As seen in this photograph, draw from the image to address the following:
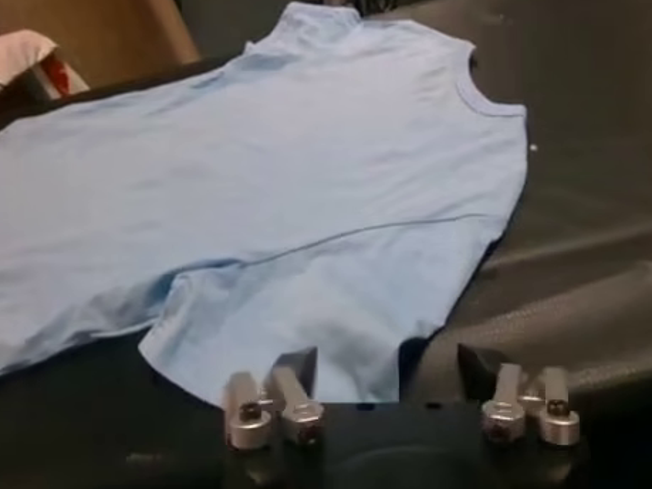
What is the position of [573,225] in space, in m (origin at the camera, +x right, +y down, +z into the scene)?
(0.147, -0.011, 0.266)

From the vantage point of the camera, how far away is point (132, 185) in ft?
1.431

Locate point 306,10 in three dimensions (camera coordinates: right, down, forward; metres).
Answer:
(-0.025, -0.306, 0.619)

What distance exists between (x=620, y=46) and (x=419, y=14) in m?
0.255

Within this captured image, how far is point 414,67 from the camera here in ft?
1.525

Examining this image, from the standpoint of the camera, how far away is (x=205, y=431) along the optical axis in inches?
9.23

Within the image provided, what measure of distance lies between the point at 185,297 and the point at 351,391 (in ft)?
0.405

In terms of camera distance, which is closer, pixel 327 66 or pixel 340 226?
pixel 340 226

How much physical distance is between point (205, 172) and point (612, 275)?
12.70 inches

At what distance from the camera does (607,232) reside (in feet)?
0.833

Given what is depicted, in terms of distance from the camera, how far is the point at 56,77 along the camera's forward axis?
127.5 centimetres

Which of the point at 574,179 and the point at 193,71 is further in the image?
the point at 193,71

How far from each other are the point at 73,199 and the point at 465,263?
364mm

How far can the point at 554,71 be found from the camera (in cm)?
39.9

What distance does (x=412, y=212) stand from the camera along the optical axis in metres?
0.306

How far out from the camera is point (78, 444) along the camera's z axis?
252 millimetres

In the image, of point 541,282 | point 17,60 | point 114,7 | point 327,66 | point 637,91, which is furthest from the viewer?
point 114,7

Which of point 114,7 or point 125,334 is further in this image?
point 114,7

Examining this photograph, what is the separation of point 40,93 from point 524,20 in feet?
4.060

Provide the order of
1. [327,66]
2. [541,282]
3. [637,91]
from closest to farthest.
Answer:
[541,282]
[637,91]
[327,66]

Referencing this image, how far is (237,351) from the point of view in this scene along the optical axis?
26.2cm

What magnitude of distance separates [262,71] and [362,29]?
0.461 ft

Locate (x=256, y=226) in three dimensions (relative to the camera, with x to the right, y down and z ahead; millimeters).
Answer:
(-48, -12, 338)
